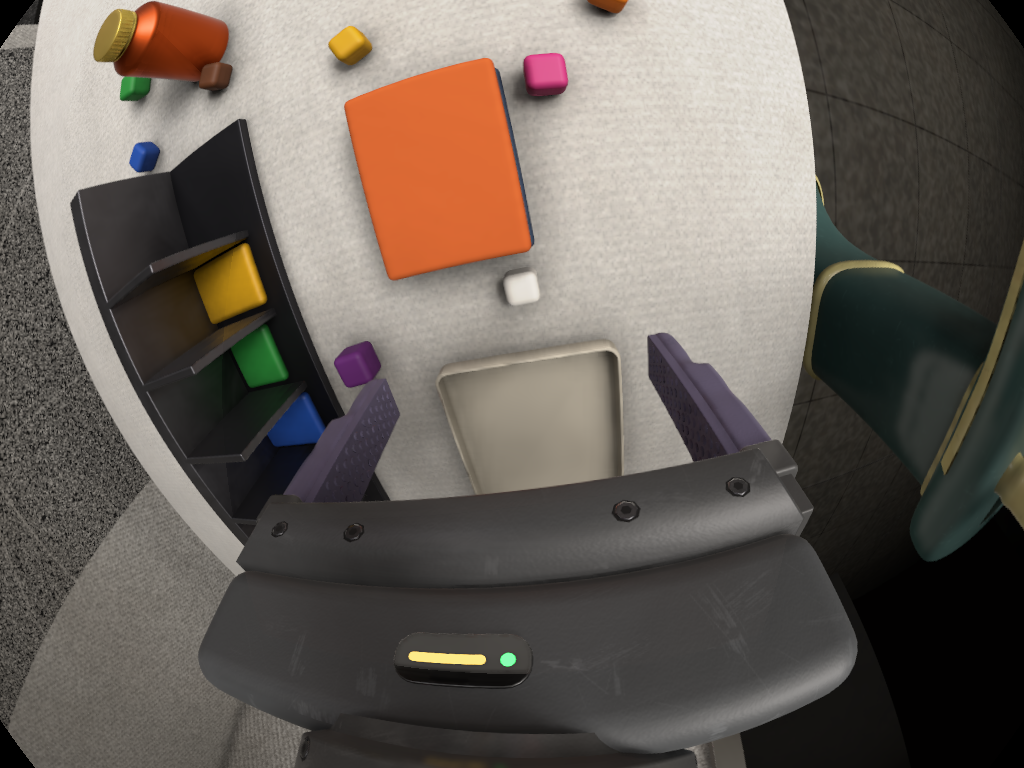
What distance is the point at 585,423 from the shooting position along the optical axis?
0.357 meters

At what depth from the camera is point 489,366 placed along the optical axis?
30.5cm

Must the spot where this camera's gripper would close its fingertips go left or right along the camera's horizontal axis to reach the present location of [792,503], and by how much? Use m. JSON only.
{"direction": "right", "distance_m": 0.046}

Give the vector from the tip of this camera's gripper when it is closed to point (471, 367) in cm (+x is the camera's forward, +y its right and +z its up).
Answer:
(15.7, -3.6, 1.1)

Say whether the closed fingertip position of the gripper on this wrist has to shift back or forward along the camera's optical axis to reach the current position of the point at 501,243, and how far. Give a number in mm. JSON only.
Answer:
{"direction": "forward", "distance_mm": 79}

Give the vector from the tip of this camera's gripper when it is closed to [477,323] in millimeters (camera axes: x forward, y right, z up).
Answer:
(159, -31, 49)

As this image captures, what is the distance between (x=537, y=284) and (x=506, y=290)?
0.078ft

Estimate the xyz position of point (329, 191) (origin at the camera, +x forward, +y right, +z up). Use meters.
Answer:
(0.253, -0.152, 0.160)

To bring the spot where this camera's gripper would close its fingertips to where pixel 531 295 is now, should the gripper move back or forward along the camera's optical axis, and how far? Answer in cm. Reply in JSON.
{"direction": "forward", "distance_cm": 11.8}

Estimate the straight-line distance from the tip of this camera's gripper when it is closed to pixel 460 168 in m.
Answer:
0.149

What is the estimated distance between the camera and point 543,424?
35.9 centimetres

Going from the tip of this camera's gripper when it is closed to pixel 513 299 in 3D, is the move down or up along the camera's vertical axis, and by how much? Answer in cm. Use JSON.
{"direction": "up", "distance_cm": 6.1}

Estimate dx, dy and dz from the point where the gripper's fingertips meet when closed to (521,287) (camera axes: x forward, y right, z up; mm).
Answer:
(116, 6, 69)

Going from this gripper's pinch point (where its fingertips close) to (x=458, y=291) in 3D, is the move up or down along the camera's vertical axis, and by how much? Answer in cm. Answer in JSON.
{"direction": "up", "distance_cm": 7.4}

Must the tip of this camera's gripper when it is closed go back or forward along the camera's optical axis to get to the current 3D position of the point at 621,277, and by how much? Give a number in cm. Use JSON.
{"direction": "forward", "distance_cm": 13.3}

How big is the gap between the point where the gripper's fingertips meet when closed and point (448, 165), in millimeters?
153

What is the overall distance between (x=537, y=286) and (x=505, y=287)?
0.024m

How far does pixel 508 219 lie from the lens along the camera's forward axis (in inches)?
8.80

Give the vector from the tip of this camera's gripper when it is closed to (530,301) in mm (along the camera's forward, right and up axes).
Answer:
(122, 12, 59)

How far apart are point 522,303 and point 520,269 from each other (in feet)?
0.089
